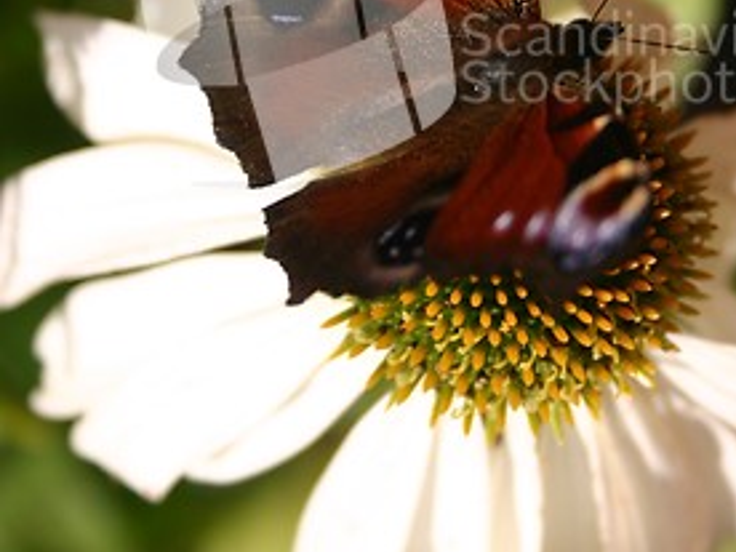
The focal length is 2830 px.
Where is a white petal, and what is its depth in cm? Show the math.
Pixel: (177, 364)
Edge pixels: (46, 412), (310, 316)
Apparent size = sqrt((310 - 46)^2 + (412 - 316)^2) = 281 px
Real size: about 2.5 cm
Distance = focal length * real size / apparent size = 2830 * 2.5 / 281 = 25.2 cm
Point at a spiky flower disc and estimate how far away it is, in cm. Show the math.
Pixel: (540, 329)
Edge pixels: (393, 398), (710, 222)
Apparent size = sqrt((710 - 393)^2 + (398 - 222)^2) = 363 px
Real size: about 3.2 cm
Distance = focal length * real size / apparent size = 2830 * 3.2 / 363 = 24.9 cm
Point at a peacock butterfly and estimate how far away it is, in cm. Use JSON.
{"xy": [502, 44], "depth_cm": 24.3}
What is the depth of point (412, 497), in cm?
25.2
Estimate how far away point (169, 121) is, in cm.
25.1
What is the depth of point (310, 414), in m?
0.255
